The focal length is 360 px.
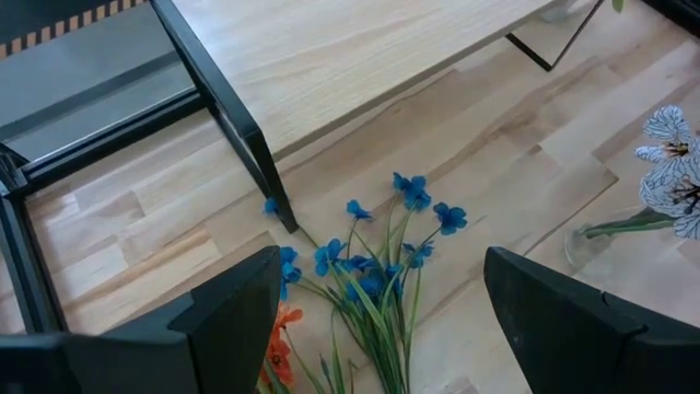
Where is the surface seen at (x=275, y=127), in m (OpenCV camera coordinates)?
(-0.064, -0.060, 0.288)

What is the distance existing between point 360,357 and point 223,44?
32.5cm

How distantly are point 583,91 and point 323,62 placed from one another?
1.479ft

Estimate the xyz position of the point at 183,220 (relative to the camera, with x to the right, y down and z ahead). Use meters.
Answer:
(-0.190, 0.022, 0.395)

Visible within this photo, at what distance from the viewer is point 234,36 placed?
329 mm

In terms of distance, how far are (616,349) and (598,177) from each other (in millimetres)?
513

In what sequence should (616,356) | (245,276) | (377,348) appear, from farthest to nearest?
1. (377,348)
2. (245,276)
3. (616,356)

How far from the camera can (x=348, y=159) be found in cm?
45.1

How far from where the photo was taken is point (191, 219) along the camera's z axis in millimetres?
396

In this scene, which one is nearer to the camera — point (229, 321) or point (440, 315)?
point (229, 321)

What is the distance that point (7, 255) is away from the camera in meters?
0.346

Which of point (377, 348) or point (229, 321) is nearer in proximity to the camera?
point (229, 321)

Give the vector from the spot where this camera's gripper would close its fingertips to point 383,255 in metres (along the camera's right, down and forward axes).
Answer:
(0.024, 0.042, 0.289)

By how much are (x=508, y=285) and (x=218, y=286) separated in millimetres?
72

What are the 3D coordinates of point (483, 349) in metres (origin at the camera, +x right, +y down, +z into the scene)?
(0.137, 0.155, 0.368)

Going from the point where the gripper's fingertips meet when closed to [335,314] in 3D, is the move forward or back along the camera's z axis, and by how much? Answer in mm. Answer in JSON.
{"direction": "forward", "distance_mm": 256}

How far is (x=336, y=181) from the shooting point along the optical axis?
0.436m

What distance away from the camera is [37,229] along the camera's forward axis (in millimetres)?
374

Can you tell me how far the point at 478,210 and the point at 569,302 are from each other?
1.264 ft

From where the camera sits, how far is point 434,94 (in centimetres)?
51.4

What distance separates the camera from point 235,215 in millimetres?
404

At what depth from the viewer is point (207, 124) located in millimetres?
452

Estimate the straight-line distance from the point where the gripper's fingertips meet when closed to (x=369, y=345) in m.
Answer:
0.264

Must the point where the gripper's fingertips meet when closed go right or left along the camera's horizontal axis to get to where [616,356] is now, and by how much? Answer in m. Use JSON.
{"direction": "right", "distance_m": 0.035}

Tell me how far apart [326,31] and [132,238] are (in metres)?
0.298

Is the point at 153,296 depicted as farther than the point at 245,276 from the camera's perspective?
Yes

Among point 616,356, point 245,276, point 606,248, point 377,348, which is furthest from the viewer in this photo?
point 606,248
